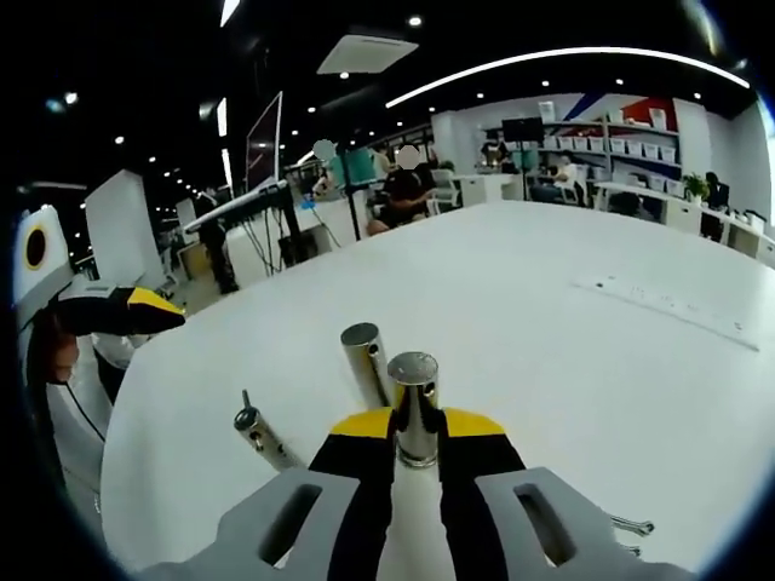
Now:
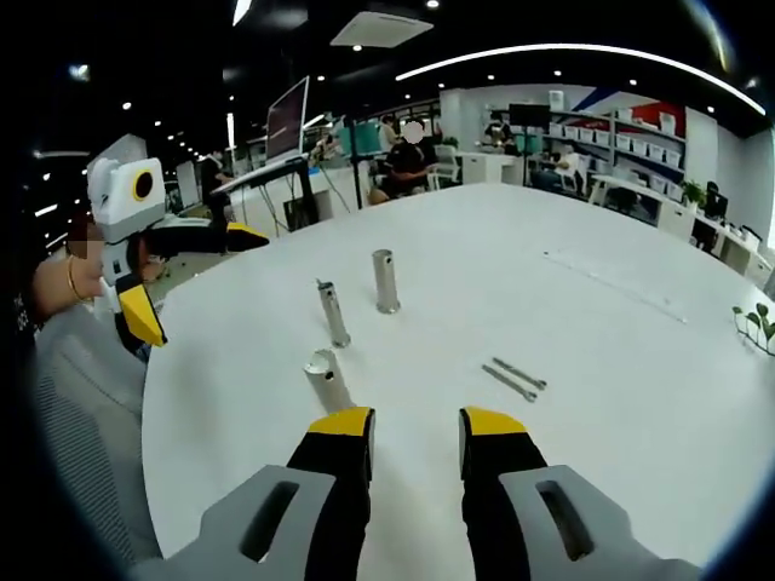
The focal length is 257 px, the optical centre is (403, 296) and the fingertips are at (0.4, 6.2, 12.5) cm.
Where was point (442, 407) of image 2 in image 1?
out of view
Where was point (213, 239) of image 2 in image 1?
[117, 315]
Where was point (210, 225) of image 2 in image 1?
[110, 297]
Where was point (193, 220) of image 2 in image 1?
[97, 289]
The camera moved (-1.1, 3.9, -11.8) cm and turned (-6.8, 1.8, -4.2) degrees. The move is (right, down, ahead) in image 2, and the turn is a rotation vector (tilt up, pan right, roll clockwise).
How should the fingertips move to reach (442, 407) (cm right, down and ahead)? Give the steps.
In image 1: out of view, so can't triangulate
Depth by eye ≈ 17.2 cm
Right of the camera ≈ 2.8 cm
Down from the camera ≈ 8.0 cm
Offset = (right, down, depth) - fingertips = (2.8, 8.0, 17.2) - (0.4, 6.2, 12.5) = (2.4, 1.8, 4.7) cm
Would closing now pinch that exact spot? no
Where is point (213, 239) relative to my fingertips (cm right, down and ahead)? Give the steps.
In image 1: (117, 315)
Lens distortion: too large to triangulate
Depth by eye ≈ 19.6 cm
Right of the camera ≈ -18.5 cm
Down from the camera ≈ -5.6 cm
Offset = (right, down, depth) - fingertips = (-18.5, -5.6, 19.6) - (0.4, 6.2, 12.5) = (-18.9, -11.8, 7.1) cm
Would closing now pinch that exact spot? no
